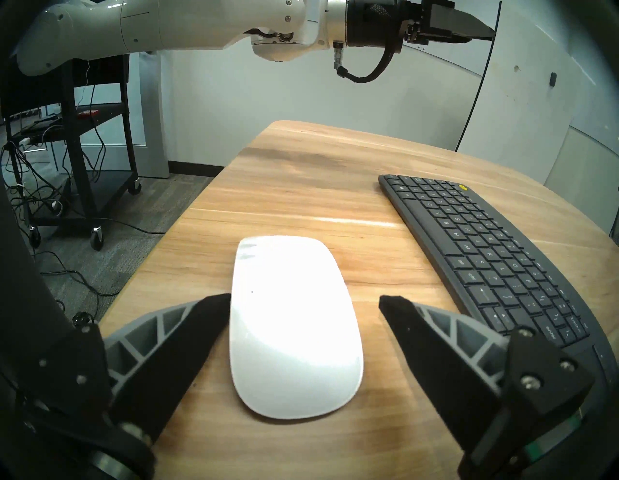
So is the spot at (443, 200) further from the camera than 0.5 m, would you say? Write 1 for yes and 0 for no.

0

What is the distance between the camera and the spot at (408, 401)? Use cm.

9.3

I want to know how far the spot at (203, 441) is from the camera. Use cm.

7.0

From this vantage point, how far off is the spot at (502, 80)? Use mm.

1376

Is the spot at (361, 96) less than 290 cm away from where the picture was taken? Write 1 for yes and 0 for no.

1

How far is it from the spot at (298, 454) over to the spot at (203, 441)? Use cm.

3.4

